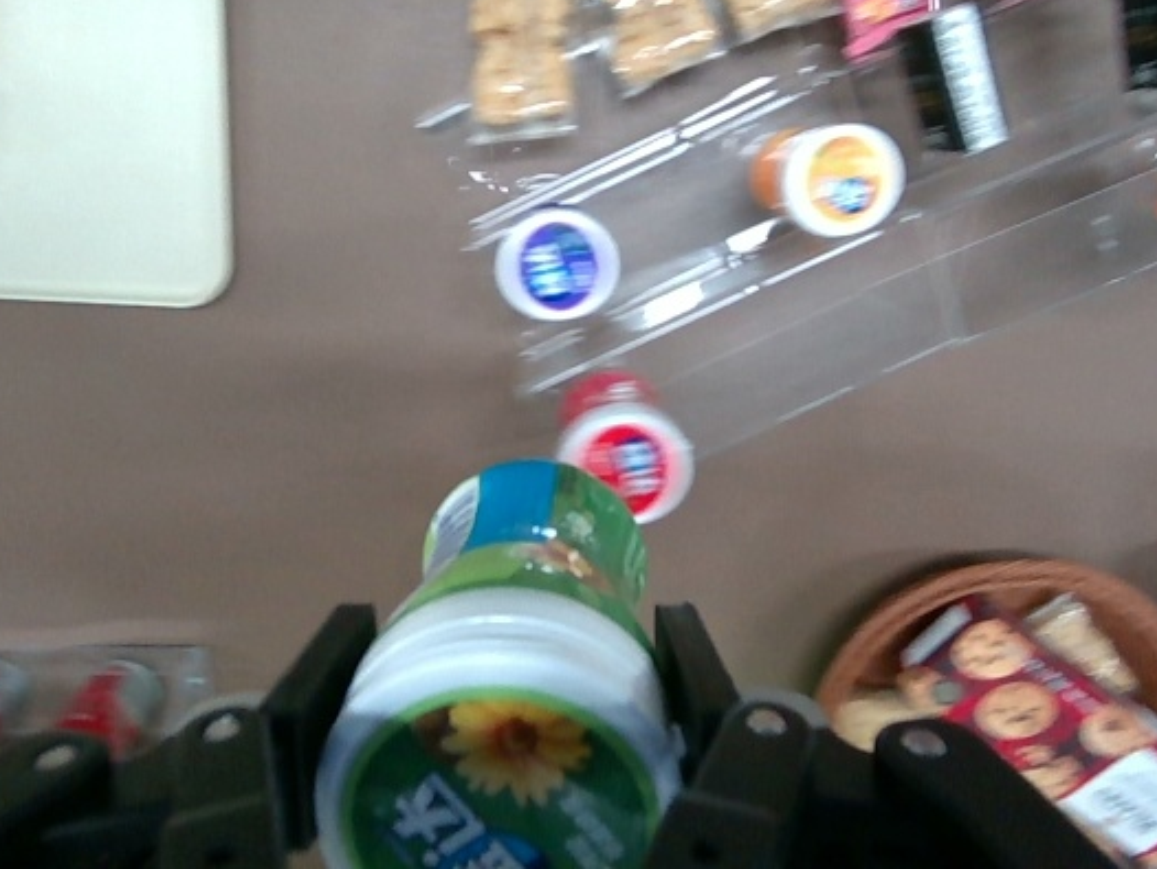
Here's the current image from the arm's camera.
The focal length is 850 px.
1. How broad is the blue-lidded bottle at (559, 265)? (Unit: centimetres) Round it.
6 cm
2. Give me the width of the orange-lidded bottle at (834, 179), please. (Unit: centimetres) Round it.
6 cm
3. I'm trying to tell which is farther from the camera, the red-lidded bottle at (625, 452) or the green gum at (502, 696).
The red-lidded bottle
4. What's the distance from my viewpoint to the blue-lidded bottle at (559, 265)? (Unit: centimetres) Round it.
42 cm
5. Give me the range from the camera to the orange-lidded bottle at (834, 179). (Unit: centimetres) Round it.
42 cm
